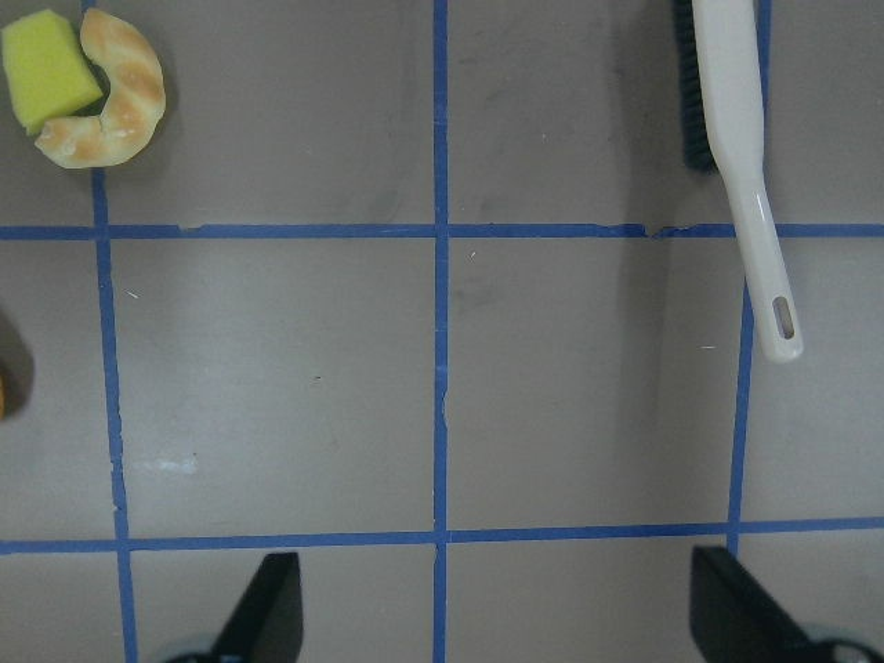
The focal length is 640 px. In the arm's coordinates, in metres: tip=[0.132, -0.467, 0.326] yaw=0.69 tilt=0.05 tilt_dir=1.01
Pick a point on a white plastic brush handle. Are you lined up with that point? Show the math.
White plastic brush handle: at (723, 21)
Going straight down, the gripper lands at: (440, 374)
Gap right in the picture ≈ 0.187 m
Gap up in the picture ≈ 0.239 m
Picture right, in the arm's axes = (cos(yaw), sin(yaw)) = (cos(0.69), sin(0.69)) = (0.771, 0.637)
Picture up, in the arm's axes = (-sin(yaw), cos(yaw)) = (-0.637, 0.771)
Move = gap right × picture right + gap up × picture up = 0.187 × (0.771, 0.637) + 0.239 × (-0.637, 0.771) = (-0.008, 0.303) m
Target = tip + move = (0.132, -0.467) + (-0.008, 0.303) = (0.124, -0.164) m
Length of the move = √((-0.008)² + 0.303²) = 0.303 m
Lined up (within 0.02 m)? 0.303 ≥ 0.02, so no
